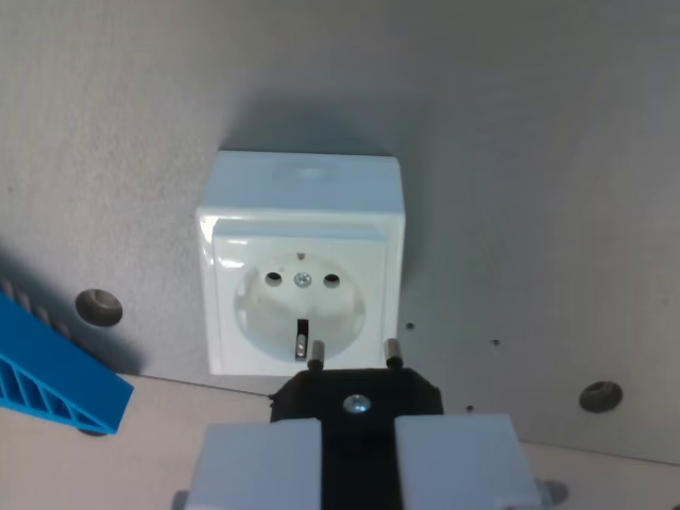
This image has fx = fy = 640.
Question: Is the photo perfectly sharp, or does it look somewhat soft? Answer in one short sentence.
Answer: The photo looks somewhat soft.

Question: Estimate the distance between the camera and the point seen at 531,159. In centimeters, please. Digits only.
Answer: 22.3

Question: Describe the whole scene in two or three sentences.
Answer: A white, box-shaped power socket sits on a grey surface with several holes in it. At the bottom of the view, two pale gripper fingers hold a black plug with two metal pins pointing towards the socket. Part of a bright blue object is visible at the left edge.

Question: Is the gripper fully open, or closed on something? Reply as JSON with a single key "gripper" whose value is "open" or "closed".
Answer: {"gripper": "closed"}

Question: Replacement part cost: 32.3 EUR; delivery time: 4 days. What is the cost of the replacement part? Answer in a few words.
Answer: 32.3 EUR

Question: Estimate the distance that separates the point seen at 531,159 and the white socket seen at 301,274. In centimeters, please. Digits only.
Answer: 8.9

